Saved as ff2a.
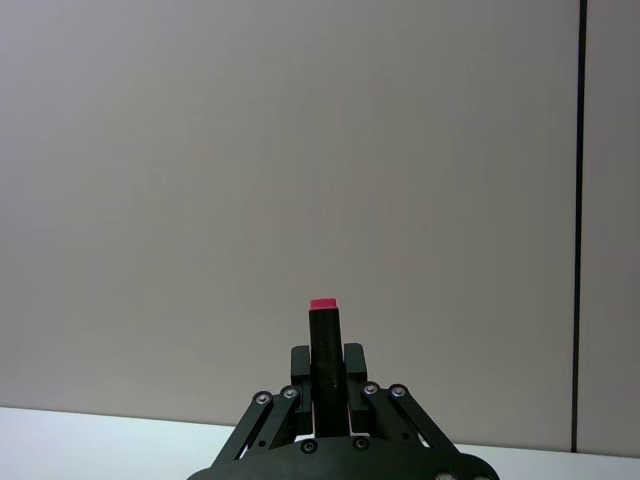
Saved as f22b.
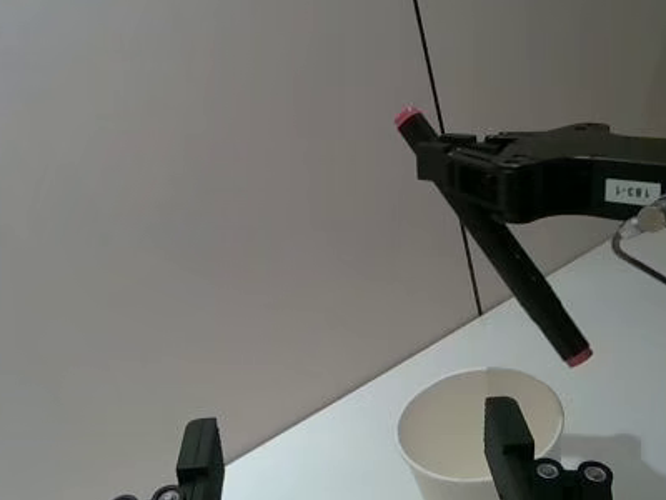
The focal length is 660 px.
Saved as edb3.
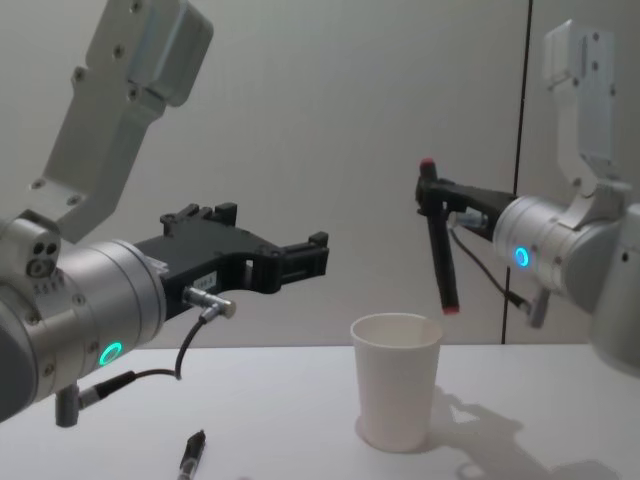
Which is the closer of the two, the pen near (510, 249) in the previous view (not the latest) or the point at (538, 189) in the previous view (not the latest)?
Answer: The point at (538, 189) in the previous view (not the latest)
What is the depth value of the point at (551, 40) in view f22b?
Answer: Approx. 0.603 m
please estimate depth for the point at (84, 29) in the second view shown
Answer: Approx. 0.410 m
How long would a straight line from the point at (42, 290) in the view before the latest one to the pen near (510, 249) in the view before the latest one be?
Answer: Approx. 0.308 m
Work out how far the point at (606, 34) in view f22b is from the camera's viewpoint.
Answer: Approx. 0.635 m
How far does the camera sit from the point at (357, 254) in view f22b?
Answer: Approx. 0.557 m
